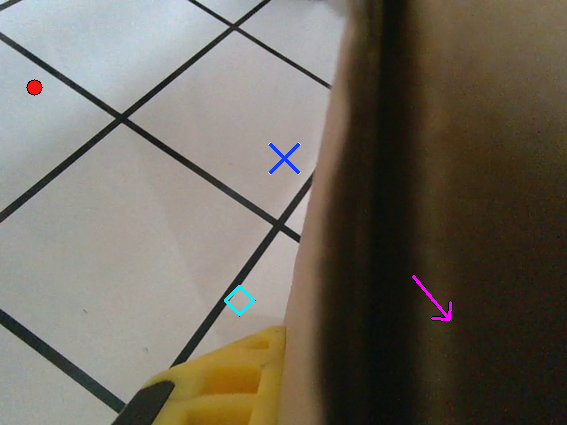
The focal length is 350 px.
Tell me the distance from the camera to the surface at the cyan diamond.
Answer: 15.7 cm
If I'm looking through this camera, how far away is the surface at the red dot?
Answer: 18.0 cm
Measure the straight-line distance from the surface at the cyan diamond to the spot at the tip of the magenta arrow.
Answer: 9.1 cm
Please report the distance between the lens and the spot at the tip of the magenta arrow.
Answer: 14.9 cm
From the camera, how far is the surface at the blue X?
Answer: 19.3 cm
